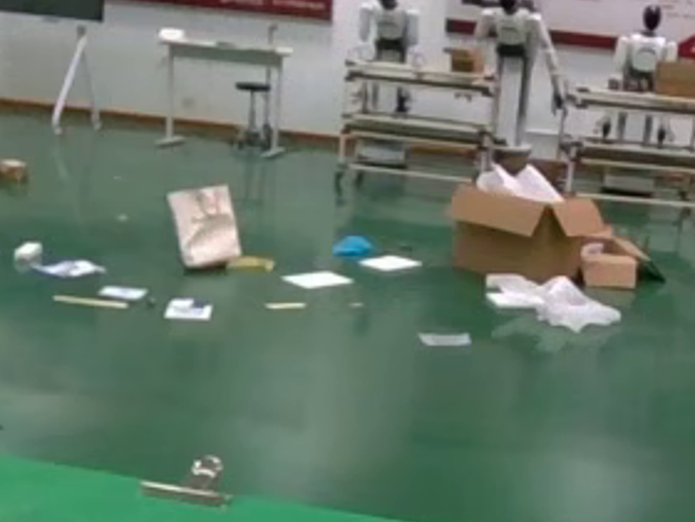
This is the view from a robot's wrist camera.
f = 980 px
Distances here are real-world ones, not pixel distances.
Operator: Could you work out the distance between pixel x=328, y=224 and pixel x=433, y=217?
Robot: About 0.68 m.
Operator: Would you say pixel x=574, y=177 sits under 10 m away from the camera? (Y/N)
Robot: Y.
Operator: Depth reading at pixel x=693, y=438?
Robot: About 2.85 m.
Operator: Tell me the distance from the viewpoint to pixel x=641, y=356.
Robot: About 3.52 m.
Operator: What's the z-distance of pixel x=26, y=398 from the camera?
Robot: About 3.03 m.
Operator: For this image, determine the depth of pixel x=433, y=217.
Robot: About 5.60 m.
Operator: Pixel x=33, y=217 is how far from the camera?
Robot: About 5.06 m.
Operator: Please tell me the depth of pixel x=328, y=224 as seen from the camera.
Robot: About 5.27 m.
